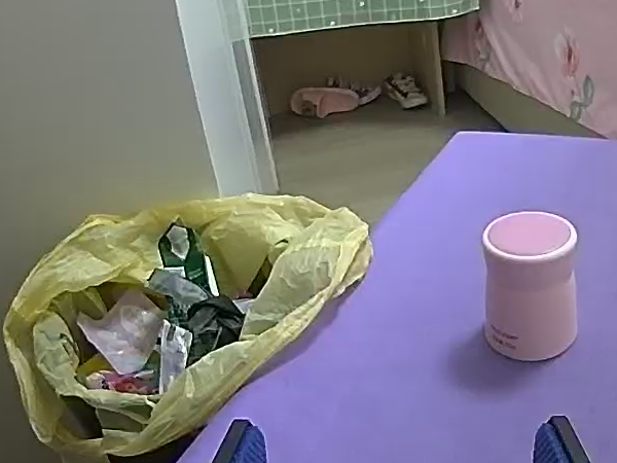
Q1. If the robot picked up the yellow trash bag @ (315, 246), which horizontal direction would it need to carry it to reach the pink cup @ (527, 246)?
A1. right

Q2. Would a 0.76 inches gap between the fingers be wide enough for the pink cup? (Y/N)
A2. N

